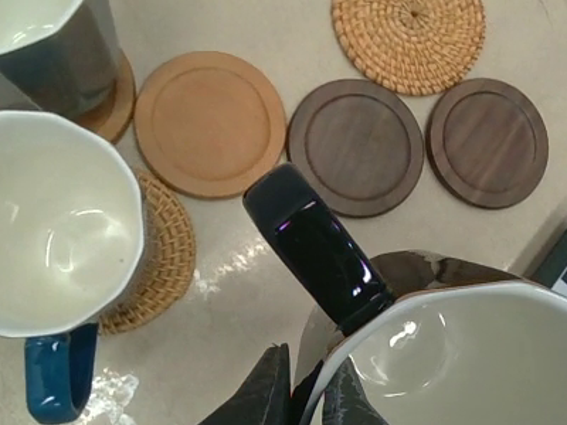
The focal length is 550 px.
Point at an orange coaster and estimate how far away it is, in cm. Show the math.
Pixel: (210, 114)
Endpoints: (135, 125), (285, 125)
Apparent size = 285 - 135 = 150 px
True size ≈ 8.8 cm
Depth = focal length · true size / apparent size = 550 · 8.8 / 150 = 32.3 cm
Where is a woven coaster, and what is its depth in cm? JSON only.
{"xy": [408, 17], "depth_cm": 36.7}
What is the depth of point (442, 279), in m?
0.126
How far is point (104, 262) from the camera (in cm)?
30.1
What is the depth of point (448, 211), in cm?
36.9
